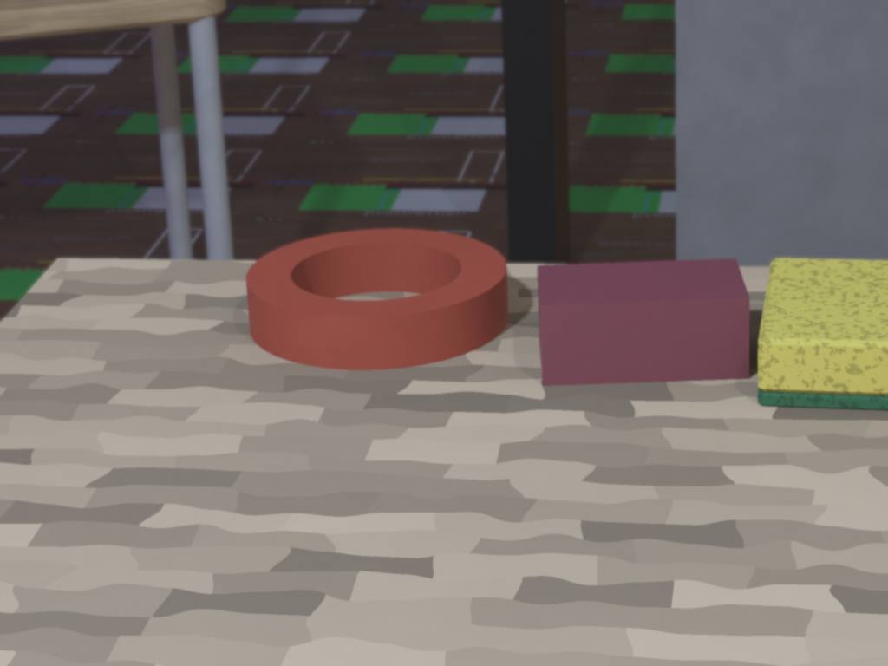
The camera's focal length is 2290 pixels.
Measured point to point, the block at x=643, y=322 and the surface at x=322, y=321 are 0.14 meters apart.
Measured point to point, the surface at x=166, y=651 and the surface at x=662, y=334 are 0.28 meters apart.
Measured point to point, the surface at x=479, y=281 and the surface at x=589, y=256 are 1.94 meters apart.
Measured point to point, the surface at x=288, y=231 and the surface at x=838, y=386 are 2.20 meters apart.
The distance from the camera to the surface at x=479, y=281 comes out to 0.99 meters.
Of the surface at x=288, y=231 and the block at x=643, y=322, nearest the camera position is the block at x=643, y=322.
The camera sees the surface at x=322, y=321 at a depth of 0.96 meters.
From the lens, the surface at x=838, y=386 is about 0.91 meters away.
